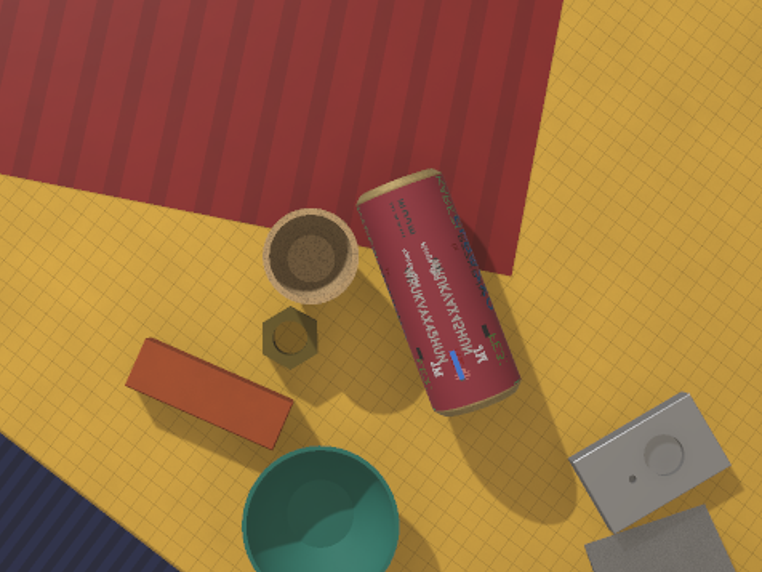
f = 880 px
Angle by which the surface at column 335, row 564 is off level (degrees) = 42
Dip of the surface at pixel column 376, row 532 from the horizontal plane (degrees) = 48
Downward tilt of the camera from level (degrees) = 86
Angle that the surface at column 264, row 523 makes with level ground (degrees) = 46
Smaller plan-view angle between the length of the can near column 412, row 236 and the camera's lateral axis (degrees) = 69
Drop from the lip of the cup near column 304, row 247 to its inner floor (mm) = 42
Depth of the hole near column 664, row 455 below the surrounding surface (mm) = 4
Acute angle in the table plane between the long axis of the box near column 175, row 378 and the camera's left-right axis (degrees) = 23
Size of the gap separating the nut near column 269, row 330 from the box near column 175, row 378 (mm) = 17
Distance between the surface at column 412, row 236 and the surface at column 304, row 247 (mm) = 76
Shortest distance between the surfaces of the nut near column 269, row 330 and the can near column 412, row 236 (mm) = 45
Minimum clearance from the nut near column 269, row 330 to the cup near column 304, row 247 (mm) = 10
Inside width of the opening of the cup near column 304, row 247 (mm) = 46
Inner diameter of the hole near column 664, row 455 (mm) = 24
